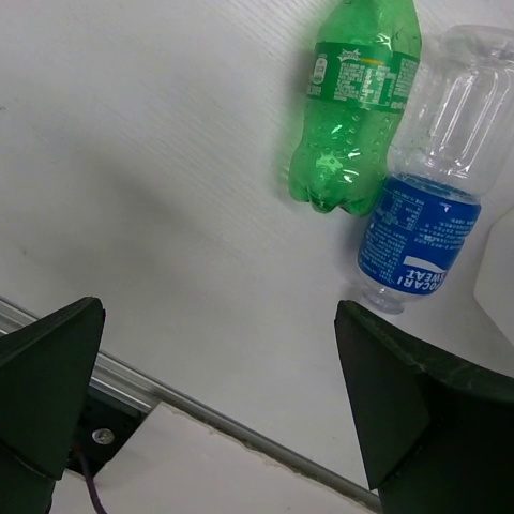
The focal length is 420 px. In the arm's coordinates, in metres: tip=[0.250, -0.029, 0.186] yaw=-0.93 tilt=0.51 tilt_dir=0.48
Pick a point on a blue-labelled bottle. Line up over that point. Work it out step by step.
Blue-labelled bottle: pixel (473, 99)
Where the gripper would land: (205, 194)
Gap right in the picture ~ 0.189 m
Gap up in the picture ~ 0.068 m
Picture right, in the arm's axes = (cos(yaw), sin(yaw)) = (cos(-0.93), sin(-0.93)) = (0.598, -0.802)
Picture up, in the arm's axes = (-sin(yaw), cos(yaw)) = (0.802, 0.598)
Move = gap right * picture right + gap up * picture up = 0.189 * (0.598, -0.802) + 0.068 * (0.802, 0.598) = (0.168, -0.111) m
New position = tip + move = (0.250, -0.029) + (0.168, -0.111) = (0.418, -0.140) m
Length of the move = sqrt(0.168**2 + (-0.111)**2) = 0.201 m
Lined up to begin with (within 0.02 m)? 0.201 >= 0.02, so no
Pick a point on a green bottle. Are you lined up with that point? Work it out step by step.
Green bottle: pixel (369, 38)
Where the gripper would land: (205, 194)
Gap right in the picture ~ 0.091 m
Gap up in the picture ~ 0.099 m
Picture right, in the arm's axes = (cos(yaw), sin(yaw)) = (cos(-0.93), sin(-0.93)) = (0.598, -0.802)
Picture up, in the arm's axes = (-sin(yaw), cos(yaw)) = (0.802, 0.598)
Move = gap right * picture right + gap up * picture up = 0.091 * (0.598, -0.802) + 0.099 * (0.802, 0.598) = (0.134, -0.014) m
New position = tip + move = (0.250, -0.029) + (0.134, -0.014) = (0.384, -0.043) m
Length of the move = sqrt(0.134**2 + (-0.014)**2) = 0.135 m
Lined up (within 0.02 m)? 0.135 >= 0.02, so no
